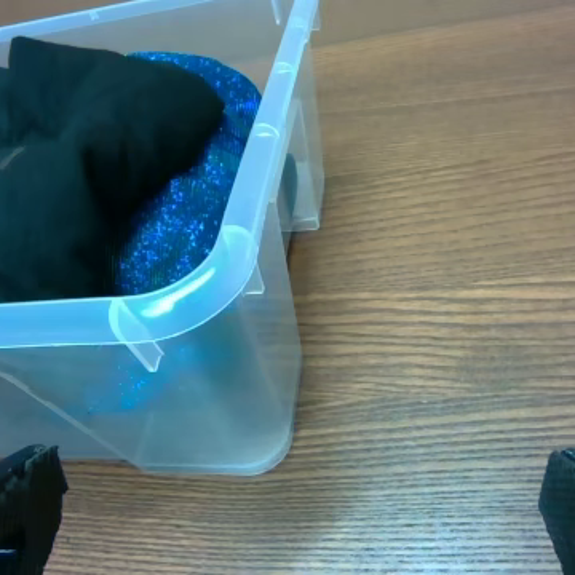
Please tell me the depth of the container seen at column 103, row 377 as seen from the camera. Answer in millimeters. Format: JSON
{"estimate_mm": 173}
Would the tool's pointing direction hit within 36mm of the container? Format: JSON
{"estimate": false}
